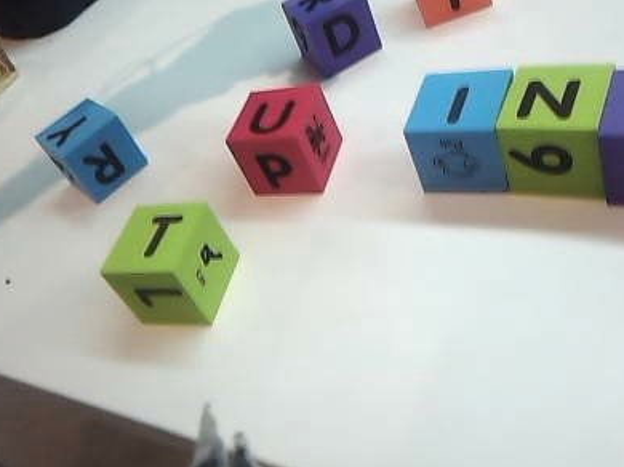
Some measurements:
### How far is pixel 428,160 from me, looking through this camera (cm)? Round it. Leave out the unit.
41

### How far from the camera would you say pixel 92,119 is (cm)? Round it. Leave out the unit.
53

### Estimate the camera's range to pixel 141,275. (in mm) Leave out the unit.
400

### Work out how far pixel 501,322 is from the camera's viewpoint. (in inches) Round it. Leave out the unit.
14

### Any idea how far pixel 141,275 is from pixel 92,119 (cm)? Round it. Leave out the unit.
18

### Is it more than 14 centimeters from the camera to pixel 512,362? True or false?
true

